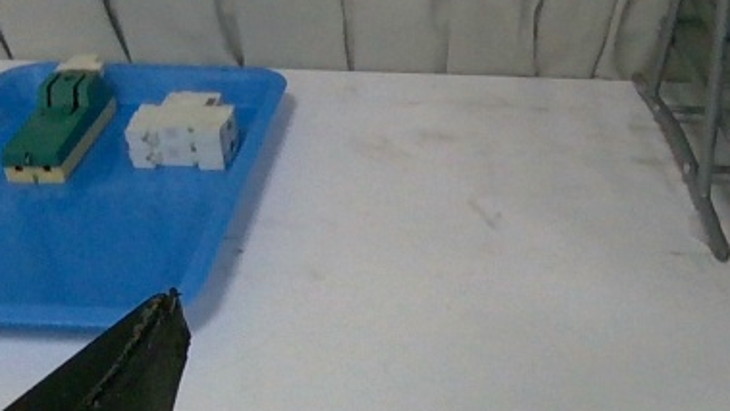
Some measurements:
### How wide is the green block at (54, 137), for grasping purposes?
Maybe 5.4 cm.

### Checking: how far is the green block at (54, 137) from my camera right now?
That's 59.4 cm.

